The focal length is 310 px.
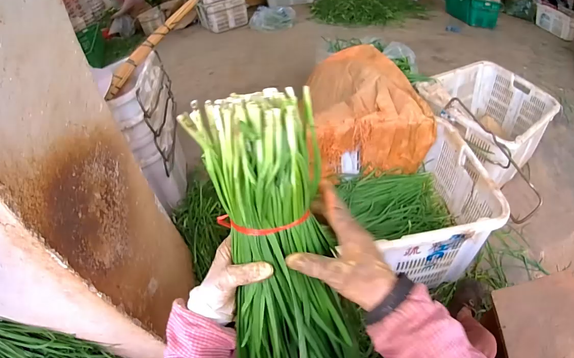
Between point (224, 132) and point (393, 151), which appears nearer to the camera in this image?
point (224, 132)

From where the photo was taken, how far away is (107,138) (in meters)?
0.577

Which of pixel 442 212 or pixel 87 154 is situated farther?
pixel 442 212

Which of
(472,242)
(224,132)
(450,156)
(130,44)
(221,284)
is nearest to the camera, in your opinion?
(224,132)

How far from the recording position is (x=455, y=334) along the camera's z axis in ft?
0.832

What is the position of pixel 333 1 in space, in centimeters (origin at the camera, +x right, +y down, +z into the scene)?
(48.4, -188.7, 289.3)

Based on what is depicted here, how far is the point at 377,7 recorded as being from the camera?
2.757 meters

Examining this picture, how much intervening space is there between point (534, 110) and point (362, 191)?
106.4 centimetres

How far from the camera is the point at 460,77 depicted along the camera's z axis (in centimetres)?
123.8

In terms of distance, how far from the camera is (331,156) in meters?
1.007

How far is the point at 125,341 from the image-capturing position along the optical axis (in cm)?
57.5

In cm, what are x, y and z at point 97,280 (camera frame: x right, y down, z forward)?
(-31.5, 16.0, 42.7)

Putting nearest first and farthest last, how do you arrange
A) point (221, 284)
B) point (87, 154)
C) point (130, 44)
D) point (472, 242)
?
1. point (221, 284)
2. point (87, 154)
3. point (472, 242)
4. point (130, 44)

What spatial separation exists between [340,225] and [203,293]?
0.167 meters

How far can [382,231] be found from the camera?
0.877 metres

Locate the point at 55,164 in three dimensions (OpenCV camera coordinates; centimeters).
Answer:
(-35.6, -3.2, 38.6)

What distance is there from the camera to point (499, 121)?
4.687 feet

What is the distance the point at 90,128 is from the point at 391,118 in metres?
0.821

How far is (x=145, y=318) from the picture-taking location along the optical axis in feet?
1.797

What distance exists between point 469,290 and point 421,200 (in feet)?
1.146

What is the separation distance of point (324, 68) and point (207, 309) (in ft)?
3.609

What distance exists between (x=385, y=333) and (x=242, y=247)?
0.168 m

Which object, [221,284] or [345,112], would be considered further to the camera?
[345,112]
